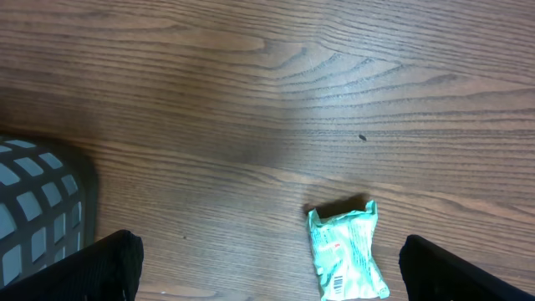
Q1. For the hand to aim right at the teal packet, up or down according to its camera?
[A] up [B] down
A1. [B] down

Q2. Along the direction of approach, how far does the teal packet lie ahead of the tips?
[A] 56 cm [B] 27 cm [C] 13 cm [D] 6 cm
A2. [C] 13 cm

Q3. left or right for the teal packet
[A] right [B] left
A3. [A] right

